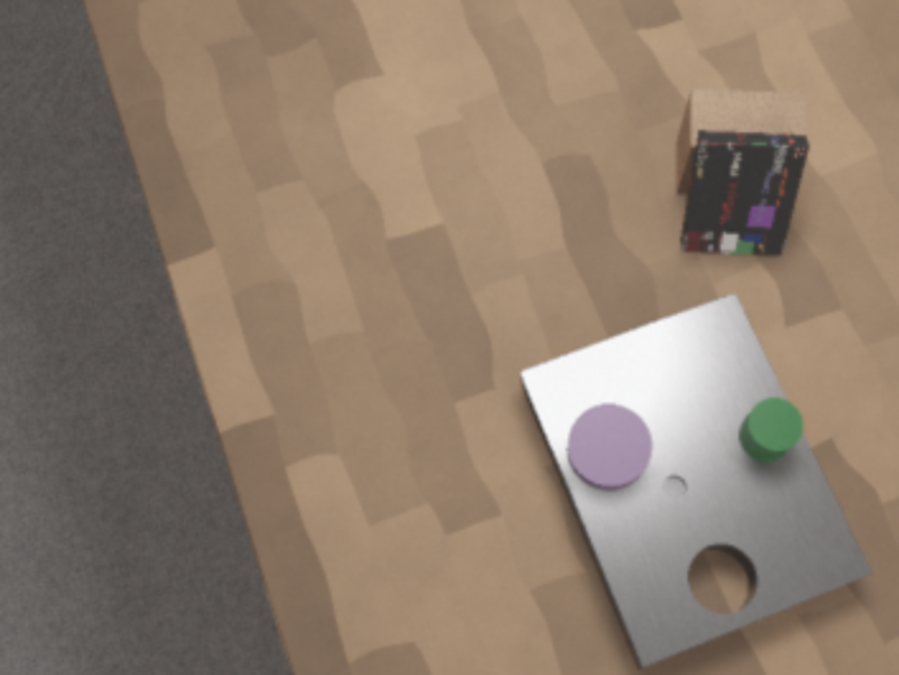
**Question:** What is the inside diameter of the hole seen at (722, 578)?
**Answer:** 38 mm.

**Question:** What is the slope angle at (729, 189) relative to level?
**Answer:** 62°.

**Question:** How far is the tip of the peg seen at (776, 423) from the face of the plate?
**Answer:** 26 mm.

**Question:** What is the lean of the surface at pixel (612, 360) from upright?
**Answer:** 90°.

